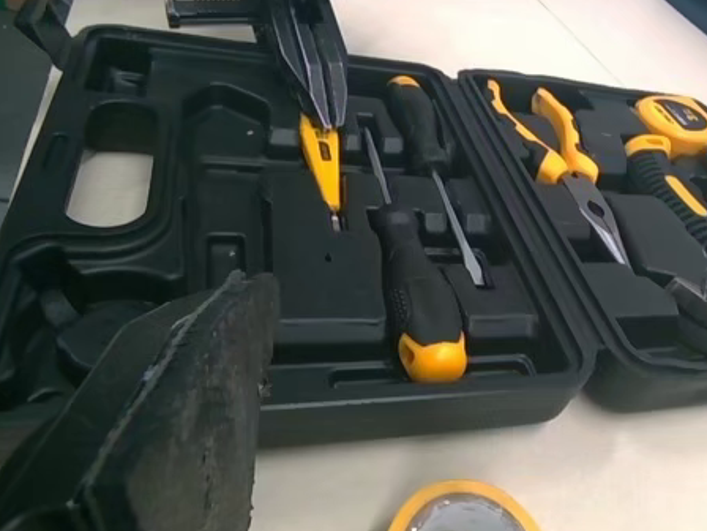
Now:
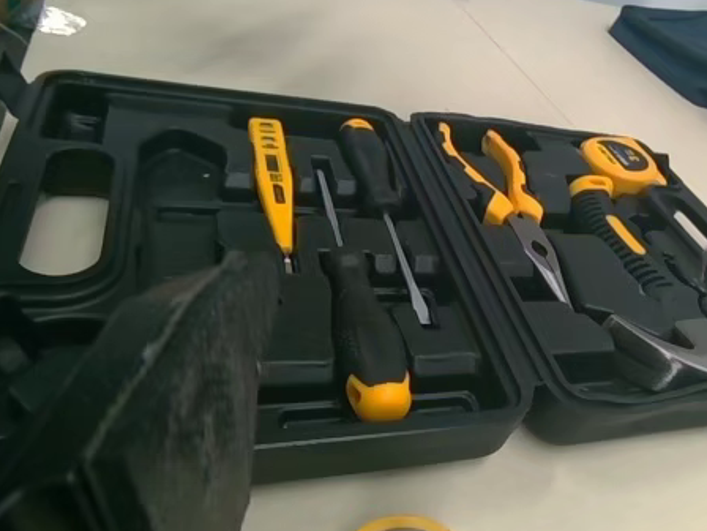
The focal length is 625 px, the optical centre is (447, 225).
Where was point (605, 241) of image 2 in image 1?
[665, 202]
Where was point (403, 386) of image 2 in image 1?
[458, 346]
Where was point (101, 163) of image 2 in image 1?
[145, 117]
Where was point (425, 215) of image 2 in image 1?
[476, 174]
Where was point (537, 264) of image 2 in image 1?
[594, 225]
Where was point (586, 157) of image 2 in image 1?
[641, 116]
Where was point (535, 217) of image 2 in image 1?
[591, 177]
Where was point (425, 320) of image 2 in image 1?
[478, 280]
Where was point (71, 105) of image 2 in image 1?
[115, 60]
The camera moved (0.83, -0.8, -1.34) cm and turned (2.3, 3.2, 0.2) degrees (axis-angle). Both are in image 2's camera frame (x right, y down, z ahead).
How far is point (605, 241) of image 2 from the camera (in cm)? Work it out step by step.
In image 1: (665, 202)
Lens distortion: small
Corrected for the turn = (665, 202) rotated by (-2.3, -3.2, -0.2) degrees = (626, 227)
Shift in x = 626 - 605 = 21 px
Pixels from centre = 626 - 447 = 179 px
Depth = (focal length * move right - pixels from centre * move ahead) / shift = (625 * 0.83 - 179 * (-1.34)) / 21 = (518.75 - (-239.86)) / 21 = 758.61 / 21 = 36.1 cm
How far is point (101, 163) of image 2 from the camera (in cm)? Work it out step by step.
In image 1: (145, 117)
Lens distortion: small
Corrected for the turn = (145, 117) rotated by (-2.3, -3.2, -0.2) degrees = (102, 141)
Shift in y = 141 - 163 = -22 px
Pixels from centre = 141 - 225 = -84 px
Depth = (focal length * move down - pixels from centre * move ahead) / shift = (625 * (-0.8) - (-84) * (-1.34)) / (-22) = (-500 - 112.56) / (-22) = -612.56 / (-22) = 27.8 cm
